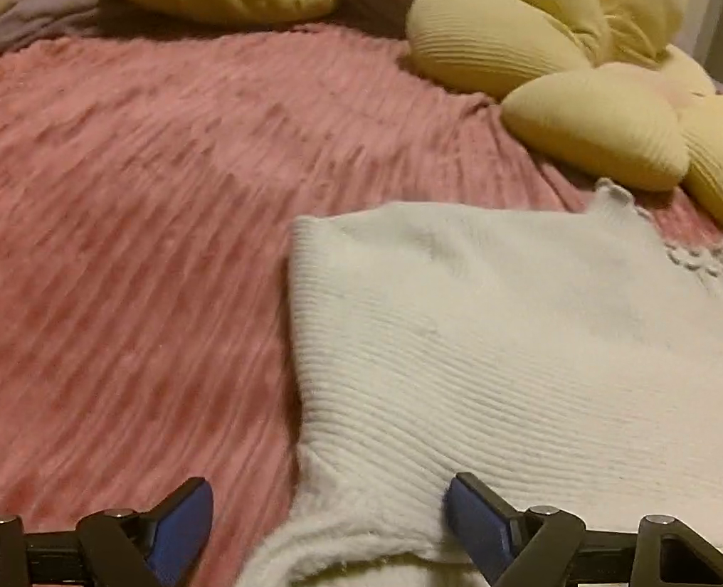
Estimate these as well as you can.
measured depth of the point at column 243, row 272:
23.8 cm
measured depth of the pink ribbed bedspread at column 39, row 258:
22.7 cm
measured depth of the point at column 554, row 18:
46.7 cm
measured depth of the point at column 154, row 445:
16.7 cm
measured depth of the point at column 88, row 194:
26.8 cm
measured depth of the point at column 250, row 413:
18.3 cm
